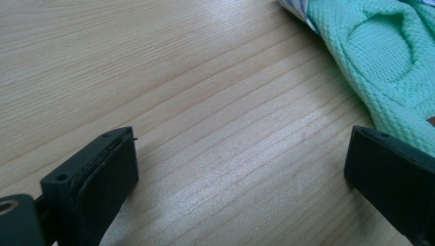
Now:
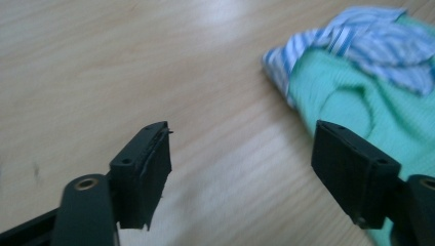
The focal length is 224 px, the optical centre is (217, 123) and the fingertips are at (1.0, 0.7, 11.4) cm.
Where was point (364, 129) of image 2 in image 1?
[402, 64]
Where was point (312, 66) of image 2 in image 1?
out of view
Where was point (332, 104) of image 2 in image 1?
[362, 34]
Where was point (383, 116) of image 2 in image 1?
[426, 51]
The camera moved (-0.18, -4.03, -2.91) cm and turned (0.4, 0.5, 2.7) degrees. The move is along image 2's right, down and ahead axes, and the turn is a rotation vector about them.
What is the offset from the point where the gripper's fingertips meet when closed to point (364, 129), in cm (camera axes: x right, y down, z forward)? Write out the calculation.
Match in image 1: (402, 64)
Lens distortion: small
Without the rotation = (402, 64) rotated by (-0.4, -0.5, -2.7) degrees = (395, 58)
Disparity in y = 58 − 129 = -71 px
Pixels from centre = 58 − 123 = -65 px
Depth = (focal length × move down − pixels from centre × move ahead) / disparity = (224 × (-4.03) − (-65) × (-2.91)) / (-71) = (-902.72 − 189.15) / (-71) = -1091.87 / (-71) = 15.4 cm
Right of the camera = (x − centre x) × depth / focal length = (364 − 217) × 15.4 / 224 = 10.1 cm
Down from the camera = (y − centre y) × depth / focal length = (129 − 123) × 15.4 / 224 = 0.4 cm
From the fingertips = (right, down, depth) − fingertips = (10.1, 0.4, 15.4) − (1.0, 0.7, 11.4) = (9.1, -0.3, 4.0) cm
Would closing now pinch that exact spot? no
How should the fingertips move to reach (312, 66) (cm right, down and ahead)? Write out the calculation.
Match in image 1: out of view, so can't triangulate
Estimated depth ≈ 16.9 cm
Right of the camera = (x − centre x) × depth / focal length = (312 − 217) × 16.9 / 224 = 7.2 cm
Down from the camera = (y − centre y) × depth / focal length = (66 − 123) × 16.9 / 224 = -4.3 cm
From the fingertips = (right, down, depth) − fingertips = (7.2, -4.3, 16.9) − (1.0, 0.7, 11.4) = (6.2, -5.0, 5.5) cm
Would closing now pinch that exact spot? no
